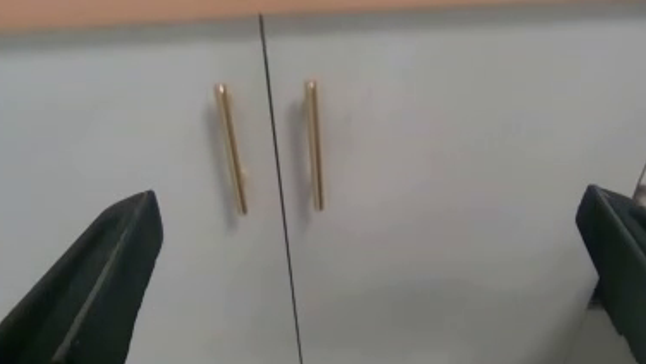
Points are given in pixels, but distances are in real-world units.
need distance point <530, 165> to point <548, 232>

11.2 centimetres.

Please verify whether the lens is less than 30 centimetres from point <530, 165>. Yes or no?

No.

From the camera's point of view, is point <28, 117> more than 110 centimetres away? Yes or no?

No.

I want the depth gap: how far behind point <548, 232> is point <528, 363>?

16.9 centimetres.

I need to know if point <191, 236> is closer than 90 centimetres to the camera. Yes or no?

Yes.

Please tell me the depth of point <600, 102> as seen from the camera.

54.6 centimetres.

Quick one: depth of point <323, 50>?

49.0 centimetres.

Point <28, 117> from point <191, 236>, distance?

19.7 centimetres.

